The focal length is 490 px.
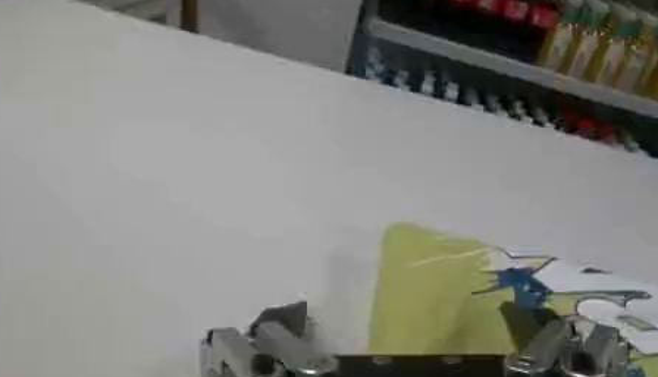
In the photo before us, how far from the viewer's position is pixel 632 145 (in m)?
1.335

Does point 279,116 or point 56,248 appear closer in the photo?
point 56,248

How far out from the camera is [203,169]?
1.073 ft

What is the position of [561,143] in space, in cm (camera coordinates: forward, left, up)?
(53.6, -26.9, 5.3)

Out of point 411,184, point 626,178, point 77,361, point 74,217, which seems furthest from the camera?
point 626,178

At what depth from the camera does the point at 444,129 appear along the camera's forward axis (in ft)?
1.605

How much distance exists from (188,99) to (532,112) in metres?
1.214

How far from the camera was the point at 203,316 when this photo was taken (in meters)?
0.221

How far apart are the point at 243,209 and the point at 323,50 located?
1.607m

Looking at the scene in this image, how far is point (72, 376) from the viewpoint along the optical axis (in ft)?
0.611

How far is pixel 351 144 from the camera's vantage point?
0.410m

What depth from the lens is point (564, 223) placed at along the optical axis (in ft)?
1.209

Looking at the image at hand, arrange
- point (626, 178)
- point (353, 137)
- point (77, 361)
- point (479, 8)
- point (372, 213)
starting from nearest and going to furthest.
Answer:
point (77, 361) → point (372, 213) → point (353, 137) → point (626, 178) → point (479, 8)

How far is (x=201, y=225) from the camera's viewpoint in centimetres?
27.7

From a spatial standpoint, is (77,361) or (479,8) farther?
(479,8)

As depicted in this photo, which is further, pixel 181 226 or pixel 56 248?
pixel 181 226

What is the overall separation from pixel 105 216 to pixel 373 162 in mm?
199

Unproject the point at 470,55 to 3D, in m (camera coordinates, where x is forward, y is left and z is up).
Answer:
(1.208, -0.362, 0.341)

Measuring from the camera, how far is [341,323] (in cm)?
23.3

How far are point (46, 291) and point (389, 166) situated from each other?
249 millimetres

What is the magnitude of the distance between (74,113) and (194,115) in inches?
3.18

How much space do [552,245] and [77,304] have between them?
29.4 centimetres

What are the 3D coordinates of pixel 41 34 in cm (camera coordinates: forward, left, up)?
(46.9, 26.0, 14.0)
